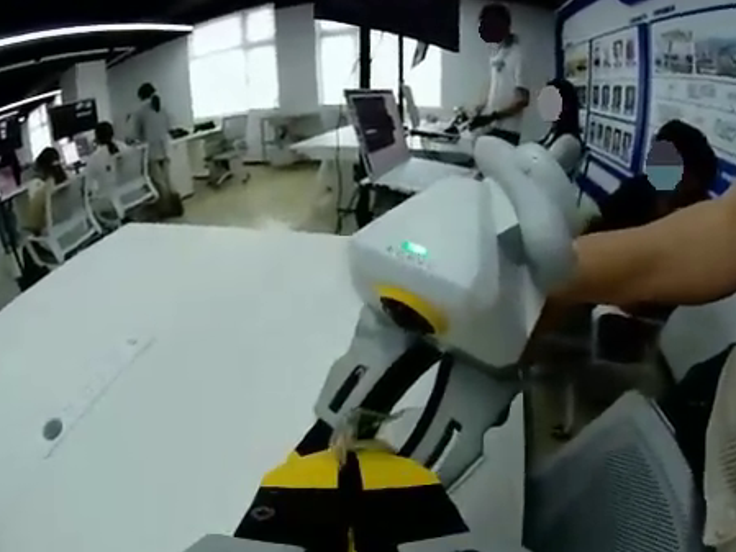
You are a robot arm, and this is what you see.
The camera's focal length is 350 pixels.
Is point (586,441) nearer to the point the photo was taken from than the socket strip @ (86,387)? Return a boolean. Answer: true
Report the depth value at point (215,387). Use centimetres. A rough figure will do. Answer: 42 cm
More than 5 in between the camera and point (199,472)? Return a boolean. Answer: true
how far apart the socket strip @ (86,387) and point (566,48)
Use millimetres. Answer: 4733 mm
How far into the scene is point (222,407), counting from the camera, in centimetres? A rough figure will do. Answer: 39 cm
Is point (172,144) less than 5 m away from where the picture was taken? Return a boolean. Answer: true
